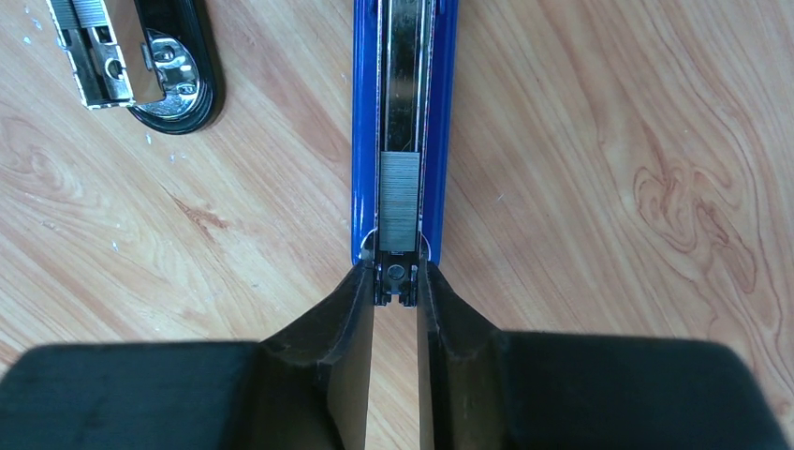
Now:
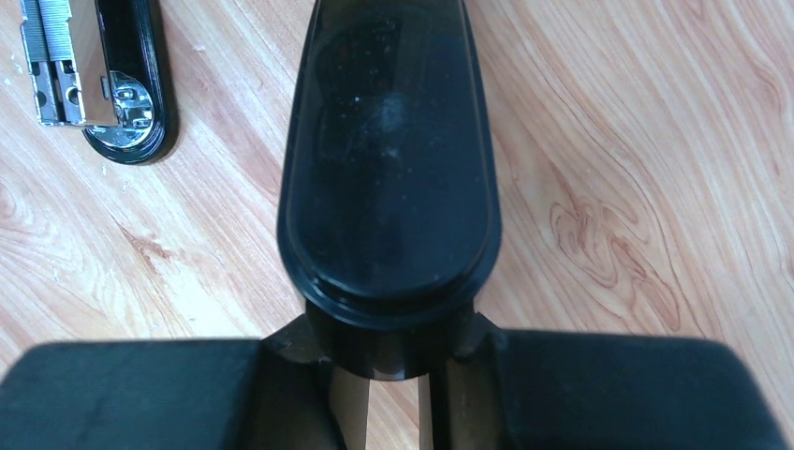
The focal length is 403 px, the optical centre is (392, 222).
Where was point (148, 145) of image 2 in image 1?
[195, 113]
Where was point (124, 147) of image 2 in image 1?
[171, 117]
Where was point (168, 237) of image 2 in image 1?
[223, 207]
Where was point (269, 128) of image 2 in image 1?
[326, 89]
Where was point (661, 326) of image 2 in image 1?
[734, 289]
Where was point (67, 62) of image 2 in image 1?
[102, 28]
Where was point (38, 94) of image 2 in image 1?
[78, 71]
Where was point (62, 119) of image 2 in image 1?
[106, 98]
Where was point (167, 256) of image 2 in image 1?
[224, 226]
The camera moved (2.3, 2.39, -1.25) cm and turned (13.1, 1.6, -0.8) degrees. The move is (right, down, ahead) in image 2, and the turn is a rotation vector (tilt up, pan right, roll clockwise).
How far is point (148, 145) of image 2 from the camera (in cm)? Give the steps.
Same point in image 1: (195, 113)
Lens distortion: small
Corrected for the turn = (195, 113) rotated by (-13.1, -1.6, 0.8) degrees = (189, 204)
Disparity in y = 204 - 145 = 59 px
Pixels from centre = 204 - 222 = -18 px
Depth = (focal length · move down - pixels from centre · move ahead) / disparity = (403 · 2.39 - (-18) · (-1.25)) / 59 = (963.17 - 22.5) / 59 = 940.67 / 59 = 15.9 cm
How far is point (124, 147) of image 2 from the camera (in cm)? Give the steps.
Same point in image 1: (171, 117)
Lens distortion: small
Corrected for the turn = (171, 117) rotated by (-13.1, -1.6, 0.8) degrees = (165, 207)
Disparity in y = 207 - 147 = 60 px
Pixels from centre = 207 - 222 = -15 px
Depth = (focal length · move down - pixels from centre · move ahead) / disparity = (403 · 2.39 - (-15) · (-1.25)) / 60 = (963.17 - 18.75) / 60 = 944.42 / 60 = 15.7 cm
